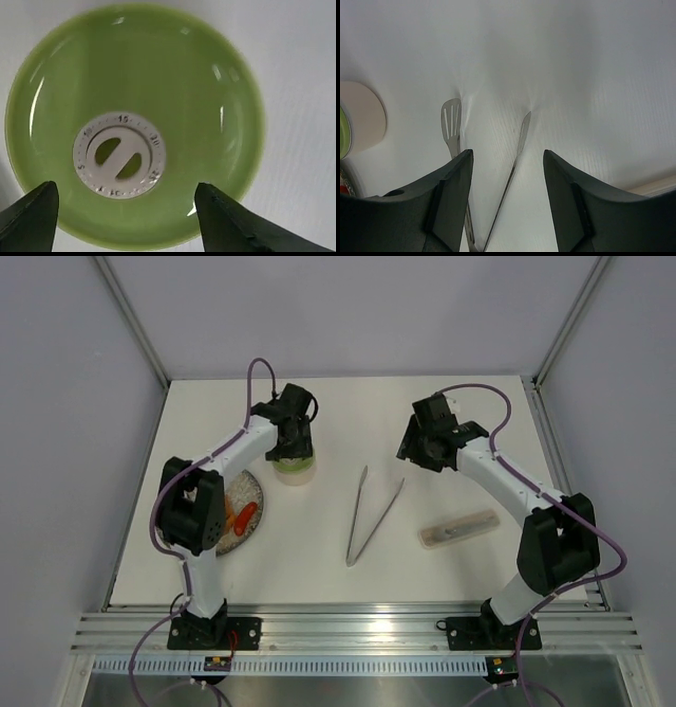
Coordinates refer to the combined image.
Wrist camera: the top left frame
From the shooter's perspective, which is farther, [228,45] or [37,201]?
[228,45]

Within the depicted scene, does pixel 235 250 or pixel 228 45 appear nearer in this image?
pixel 235 250

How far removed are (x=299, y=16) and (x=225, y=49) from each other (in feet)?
0.31

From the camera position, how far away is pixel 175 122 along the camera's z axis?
15.4 cm

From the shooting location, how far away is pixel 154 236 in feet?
0.56

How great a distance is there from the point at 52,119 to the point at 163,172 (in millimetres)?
53

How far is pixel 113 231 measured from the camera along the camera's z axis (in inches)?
6.66

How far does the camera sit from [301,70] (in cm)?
22.7

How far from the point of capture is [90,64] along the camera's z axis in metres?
0.14

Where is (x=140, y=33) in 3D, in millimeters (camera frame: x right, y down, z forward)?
(-11, -35, 140)

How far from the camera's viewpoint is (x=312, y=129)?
0.781ft

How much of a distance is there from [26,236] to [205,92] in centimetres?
8.9

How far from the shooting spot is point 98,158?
156mm

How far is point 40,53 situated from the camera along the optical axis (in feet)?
0.45

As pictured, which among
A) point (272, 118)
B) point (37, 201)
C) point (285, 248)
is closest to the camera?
point (285, 248)

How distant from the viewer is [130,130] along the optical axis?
154mm

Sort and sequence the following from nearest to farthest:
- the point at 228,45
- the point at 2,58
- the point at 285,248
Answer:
the point at 285,248
the point at 228,45
the point at 2,58

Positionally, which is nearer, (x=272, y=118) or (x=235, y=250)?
(x=235, y=250)

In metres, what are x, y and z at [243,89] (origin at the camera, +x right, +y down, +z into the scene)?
(0.031, -0.015, 0.151)

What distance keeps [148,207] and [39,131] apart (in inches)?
2.36

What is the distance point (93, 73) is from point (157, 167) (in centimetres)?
4.9

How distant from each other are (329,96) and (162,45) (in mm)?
136

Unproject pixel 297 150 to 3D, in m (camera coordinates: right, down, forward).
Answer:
(0.084, 0.016, 0.241)
